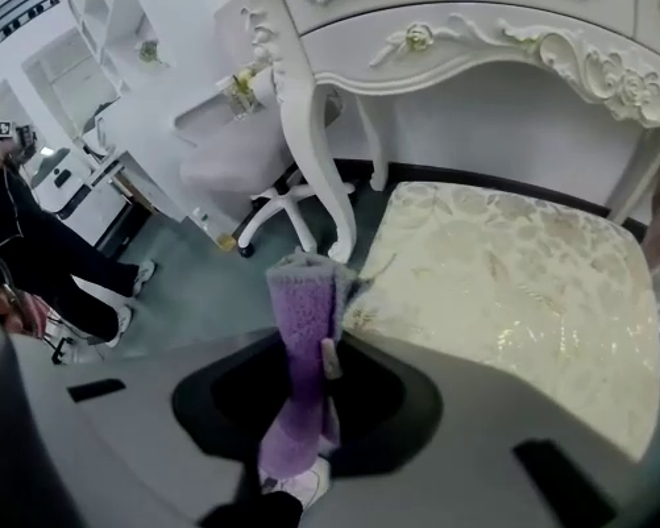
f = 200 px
the surface at column 324, row 216 or the surface at column 448, row 233 nearer to camera Answer: the surface at column 448, row 233
which one closer to camera, the surface at column 438, row 70 or the folded cloth seen at column 303, row 294? Answer: the folded cloth seen at column 303, row 294
Check whether the distance from the camera to the surface at column 297, row 346 exceeds 21 centimetres. Answer: no
Taking 5 centimetres as the threshold, is the surface at column 289, row 368 beyond it from the camera? Answer: yes
please estimate depth for the surface at column 316, row 90 Answer: 23.4 centimetres
